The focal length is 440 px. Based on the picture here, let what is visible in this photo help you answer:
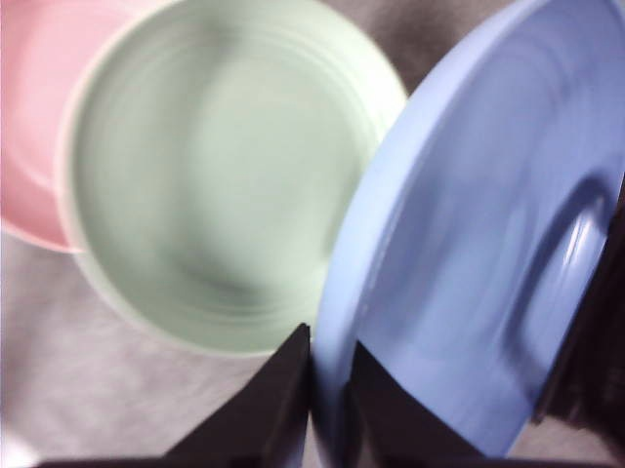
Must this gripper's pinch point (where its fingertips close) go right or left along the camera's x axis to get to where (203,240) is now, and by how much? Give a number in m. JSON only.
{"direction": "left", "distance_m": 0.069}

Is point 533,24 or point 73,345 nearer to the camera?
point 533,24

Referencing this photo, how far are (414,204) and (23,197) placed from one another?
295 millimetres

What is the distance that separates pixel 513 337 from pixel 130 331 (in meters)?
0.311

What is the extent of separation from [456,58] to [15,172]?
12.98 inches

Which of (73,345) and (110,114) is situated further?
(73,345)

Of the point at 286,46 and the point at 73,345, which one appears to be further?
the point at 73,345

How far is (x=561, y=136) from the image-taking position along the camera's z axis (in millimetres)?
178

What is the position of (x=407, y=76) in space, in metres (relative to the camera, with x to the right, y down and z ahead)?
(0.061, -0.109, 0.308)

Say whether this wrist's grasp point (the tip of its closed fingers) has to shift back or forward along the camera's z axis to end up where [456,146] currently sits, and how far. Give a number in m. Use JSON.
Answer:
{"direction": "forward", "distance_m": 0.018}

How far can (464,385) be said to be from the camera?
0.196m

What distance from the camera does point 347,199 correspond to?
0.919 feet

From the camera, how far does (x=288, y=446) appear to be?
0.086 meters

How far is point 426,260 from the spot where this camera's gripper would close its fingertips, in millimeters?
55

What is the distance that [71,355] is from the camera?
41.2 centimetres

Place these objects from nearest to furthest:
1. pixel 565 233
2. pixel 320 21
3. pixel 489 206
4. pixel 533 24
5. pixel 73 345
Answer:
pixel 533 24
pixel 489 206
pixel 565 233
pixel 320 21
pixel 73 345

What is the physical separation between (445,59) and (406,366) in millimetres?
113

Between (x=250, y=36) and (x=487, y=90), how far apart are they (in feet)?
0.488

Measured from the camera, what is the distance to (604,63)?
16.2 cm

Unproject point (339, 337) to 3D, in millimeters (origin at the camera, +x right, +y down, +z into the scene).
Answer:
(4, 22, 91)

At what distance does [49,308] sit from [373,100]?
0.375m

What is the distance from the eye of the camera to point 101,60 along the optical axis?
0.201m

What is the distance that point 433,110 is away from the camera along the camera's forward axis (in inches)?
3.55

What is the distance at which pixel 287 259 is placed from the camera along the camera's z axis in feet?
0.921

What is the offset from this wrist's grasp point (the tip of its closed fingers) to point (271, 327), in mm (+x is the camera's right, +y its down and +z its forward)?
(-30, 28, 146)

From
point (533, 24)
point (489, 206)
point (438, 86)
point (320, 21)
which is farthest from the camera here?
point (320, 21)

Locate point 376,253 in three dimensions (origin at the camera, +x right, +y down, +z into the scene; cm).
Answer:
(1.1, 0.4, 8.7)
